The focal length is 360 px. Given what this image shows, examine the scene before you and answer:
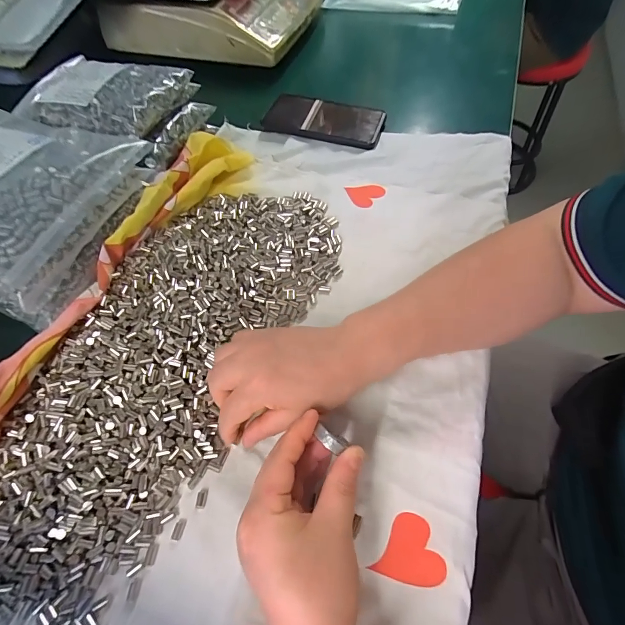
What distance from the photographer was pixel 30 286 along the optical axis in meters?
0.317

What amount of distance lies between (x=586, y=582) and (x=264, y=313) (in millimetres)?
373

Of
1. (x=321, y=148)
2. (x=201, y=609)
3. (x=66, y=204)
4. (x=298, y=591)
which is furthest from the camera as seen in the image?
(x=321, y=148)

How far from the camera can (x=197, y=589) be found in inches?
9.51

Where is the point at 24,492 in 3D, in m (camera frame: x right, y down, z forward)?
(-0.208, 0.130, 0.262)

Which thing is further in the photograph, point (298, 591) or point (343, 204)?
point (343, 204)

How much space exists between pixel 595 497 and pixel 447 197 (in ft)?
1.053

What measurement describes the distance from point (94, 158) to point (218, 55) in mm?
395

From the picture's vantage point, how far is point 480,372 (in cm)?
30.6

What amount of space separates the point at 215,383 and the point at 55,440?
12.8cm

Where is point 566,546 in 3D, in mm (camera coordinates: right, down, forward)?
(251, 231, 358)

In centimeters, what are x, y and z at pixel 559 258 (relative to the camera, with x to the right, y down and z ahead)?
(19.3, -4.2, 28.2)

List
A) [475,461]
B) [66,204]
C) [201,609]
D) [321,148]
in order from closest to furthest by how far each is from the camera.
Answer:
[201,609]
[475,461]
[66,204]
[321,148]

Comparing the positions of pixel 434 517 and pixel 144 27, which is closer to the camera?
pixel 434 517

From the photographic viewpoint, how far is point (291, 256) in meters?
0.384

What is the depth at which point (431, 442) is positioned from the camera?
10.99 inches

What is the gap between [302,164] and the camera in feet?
1.524

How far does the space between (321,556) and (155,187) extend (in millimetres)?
372

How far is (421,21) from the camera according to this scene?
692 mm

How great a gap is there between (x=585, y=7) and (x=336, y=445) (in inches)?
55.94

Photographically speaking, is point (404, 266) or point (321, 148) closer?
point (404, 266)

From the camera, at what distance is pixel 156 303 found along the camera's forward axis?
1.177 ft

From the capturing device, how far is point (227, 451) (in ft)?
0.941
